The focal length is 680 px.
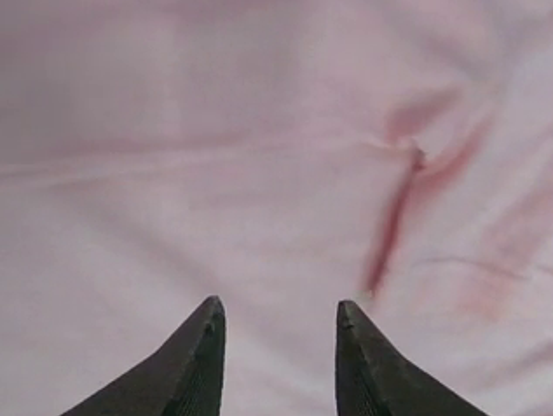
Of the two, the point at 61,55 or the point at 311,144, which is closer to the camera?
the point at 61,55

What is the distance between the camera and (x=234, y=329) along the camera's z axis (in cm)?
23.3

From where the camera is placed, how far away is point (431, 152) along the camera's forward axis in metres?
0.24

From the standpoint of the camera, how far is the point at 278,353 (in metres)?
0.25

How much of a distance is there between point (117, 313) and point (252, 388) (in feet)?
0.22

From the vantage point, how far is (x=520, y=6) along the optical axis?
228 millimetres

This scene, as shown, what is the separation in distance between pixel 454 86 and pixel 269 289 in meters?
0.09

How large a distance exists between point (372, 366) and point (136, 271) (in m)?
0.12

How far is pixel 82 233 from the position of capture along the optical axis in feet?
0.63

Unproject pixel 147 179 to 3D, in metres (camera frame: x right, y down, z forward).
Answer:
(-0.036, -0.008, 0.193)

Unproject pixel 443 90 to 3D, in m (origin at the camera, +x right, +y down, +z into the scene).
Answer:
(0.056, -0.039, 0.229)

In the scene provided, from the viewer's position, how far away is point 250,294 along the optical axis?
22.9 centimetres

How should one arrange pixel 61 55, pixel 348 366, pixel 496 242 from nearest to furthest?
pixel 348 366 → pixel 61 55 → pixel 496 242

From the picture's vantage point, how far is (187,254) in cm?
21.1

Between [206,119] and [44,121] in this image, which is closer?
[44,121]

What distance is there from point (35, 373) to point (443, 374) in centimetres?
18.0

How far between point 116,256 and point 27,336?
0.113 ft

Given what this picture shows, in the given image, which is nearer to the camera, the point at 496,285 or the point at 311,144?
the point at 311,144

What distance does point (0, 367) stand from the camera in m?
0.20

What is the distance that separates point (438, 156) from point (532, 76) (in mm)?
46

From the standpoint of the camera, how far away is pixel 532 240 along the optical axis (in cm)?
29.1

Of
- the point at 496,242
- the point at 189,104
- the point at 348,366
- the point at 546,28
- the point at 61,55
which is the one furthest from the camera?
the point at 496,242

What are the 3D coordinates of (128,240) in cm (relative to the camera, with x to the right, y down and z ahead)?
(-4.3, 0.9, 19.9)
